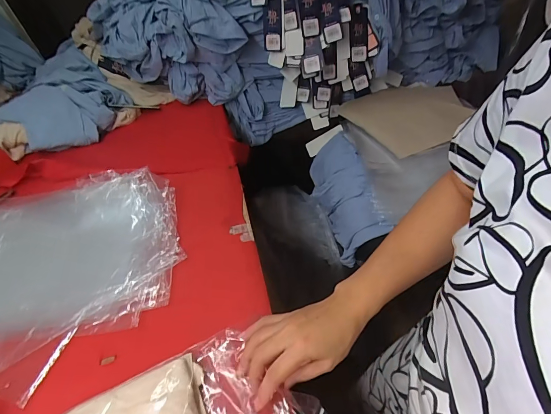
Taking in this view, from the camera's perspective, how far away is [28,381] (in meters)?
0.402

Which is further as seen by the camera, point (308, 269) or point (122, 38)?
point (308, 269)

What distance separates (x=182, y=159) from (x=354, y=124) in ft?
1.471

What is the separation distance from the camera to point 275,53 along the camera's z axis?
0.773 metres

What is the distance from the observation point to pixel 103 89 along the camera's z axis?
2.759 ft

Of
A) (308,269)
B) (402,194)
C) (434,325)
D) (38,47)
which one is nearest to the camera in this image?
(434,325)

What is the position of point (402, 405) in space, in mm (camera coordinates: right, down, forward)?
(177, 276, 454)

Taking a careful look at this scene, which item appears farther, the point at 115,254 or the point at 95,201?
the point at 95,201

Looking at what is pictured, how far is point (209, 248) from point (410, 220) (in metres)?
0.303

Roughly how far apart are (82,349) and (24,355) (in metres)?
0.078

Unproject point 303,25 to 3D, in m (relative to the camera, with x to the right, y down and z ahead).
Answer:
(0.060, -0.383, 0.688)

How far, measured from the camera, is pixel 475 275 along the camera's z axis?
221 millimetres

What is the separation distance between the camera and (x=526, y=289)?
0.193 meters

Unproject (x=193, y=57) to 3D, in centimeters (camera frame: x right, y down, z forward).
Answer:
(-19.9, -35.9, 78.8)

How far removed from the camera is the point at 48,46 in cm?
114.9

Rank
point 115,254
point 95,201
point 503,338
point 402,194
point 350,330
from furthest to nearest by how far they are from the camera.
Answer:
point 402,194 → point 95,201 → point 115,254 → point 350,330 → point 503,338

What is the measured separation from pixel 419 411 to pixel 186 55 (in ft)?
2.664

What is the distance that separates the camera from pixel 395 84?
0.900 m

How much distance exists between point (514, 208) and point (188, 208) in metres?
0.498

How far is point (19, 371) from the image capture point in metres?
0.411

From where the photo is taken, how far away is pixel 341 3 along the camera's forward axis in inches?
26.82

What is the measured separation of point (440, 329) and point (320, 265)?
2.059 feet

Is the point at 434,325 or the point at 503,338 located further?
the point at 434,325
